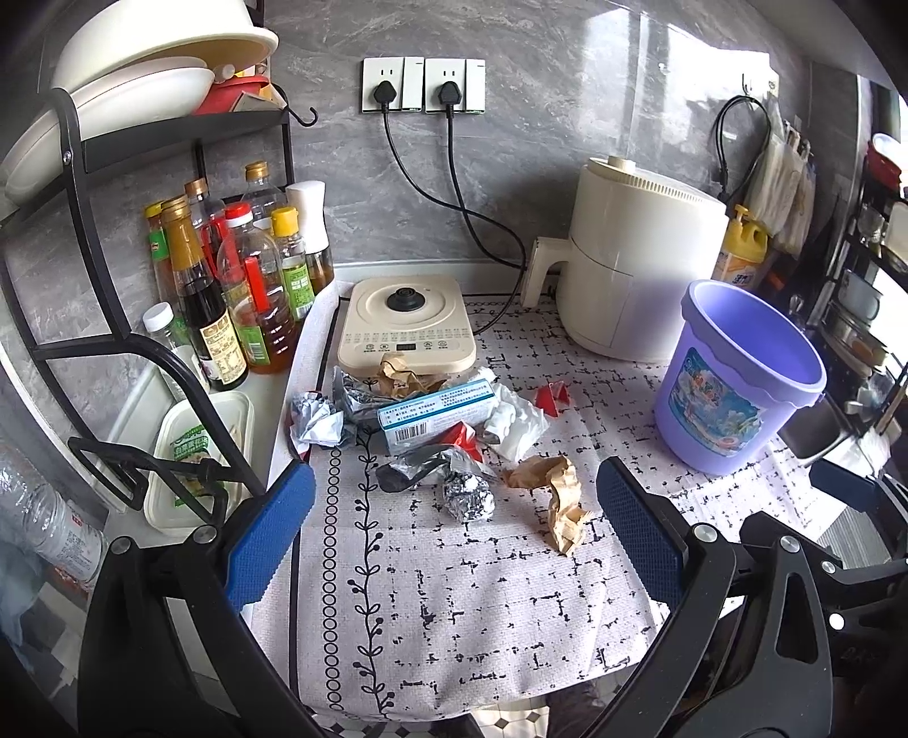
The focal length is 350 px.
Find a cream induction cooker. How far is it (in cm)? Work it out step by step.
Position in the image: (406, 329)
Endpoints: (343, 328), (469, 323)
Size in the image = √((469 - 343)² + (328 - 323)²) = 126 px
Physical size ≈ 16.9 cm
Distance from the camera = focal length · physical size / size in the image = 350 · 16.9 / 126 = 46.9 cm
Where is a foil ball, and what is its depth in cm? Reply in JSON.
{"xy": [467, 495], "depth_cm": 26.9}
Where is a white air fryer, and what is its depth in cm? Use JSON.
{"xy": [641, 255], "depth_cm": 35.7}
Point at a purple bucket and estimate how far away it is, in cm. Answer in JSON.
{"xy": [738, 380], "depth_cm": 23.2}
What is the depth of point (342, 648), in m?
0.189
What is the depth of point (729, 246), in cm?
52.4
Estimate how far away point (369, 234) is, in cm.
52.9
